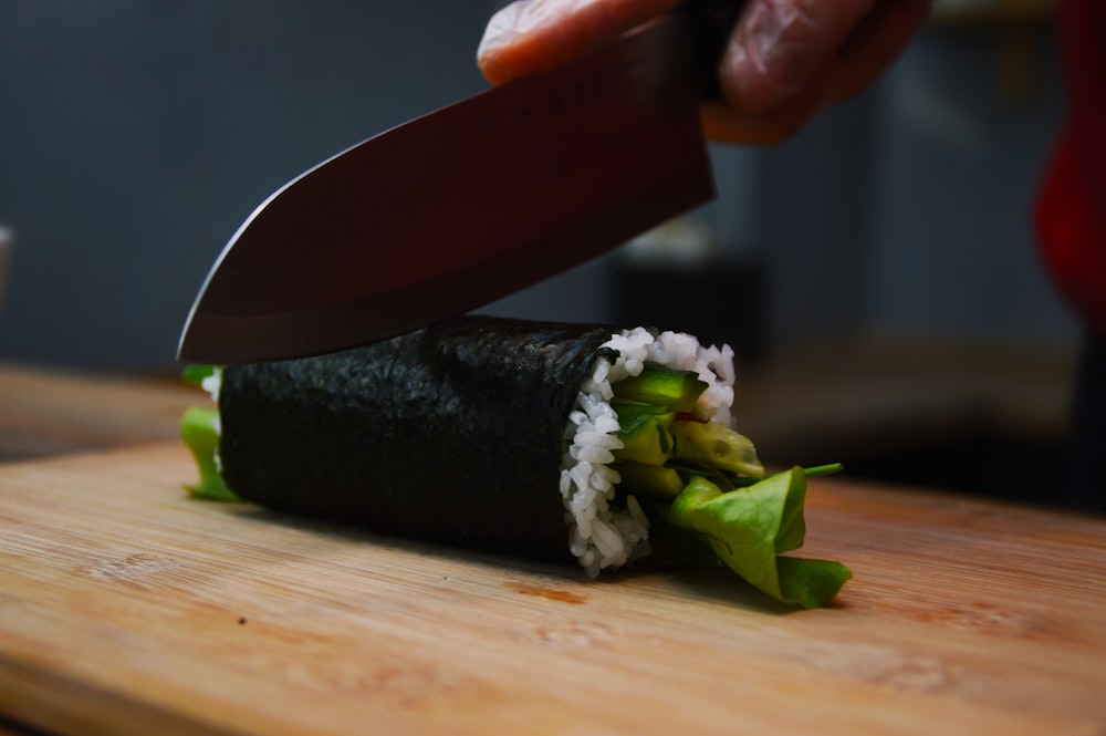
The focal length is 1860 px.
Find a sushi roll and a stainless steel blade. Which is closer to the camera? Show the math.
Sushi roll: pixel (514, 448), depth ≈ 50.9 cm
Stainless steel blade: pixel (461, 206), depth ≈ 56.1 cm
Depths: 50.9 < 56.1
Closer: sushi roll
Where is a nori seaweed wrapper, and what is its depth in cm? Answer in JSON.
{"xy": [418, 433], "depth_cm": 53.0}
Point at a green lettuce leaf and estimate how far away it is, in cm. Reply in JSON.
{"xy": [760, 536], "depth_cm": 46.8}
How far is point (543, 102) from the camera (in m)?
0.584
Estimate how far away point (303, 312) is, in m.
0.528
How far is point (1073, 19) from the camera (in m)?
0.825
